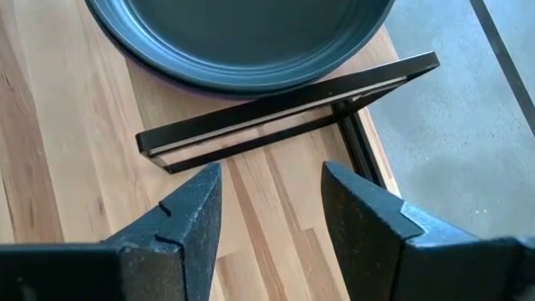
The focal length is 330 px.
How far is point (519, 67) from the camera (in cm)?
147.4
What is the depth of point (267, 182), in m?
0.364
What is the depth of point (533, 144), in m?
1.396
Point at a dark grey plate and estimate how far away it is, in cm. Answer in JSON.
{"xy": [244, 14], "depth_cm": 20.4}
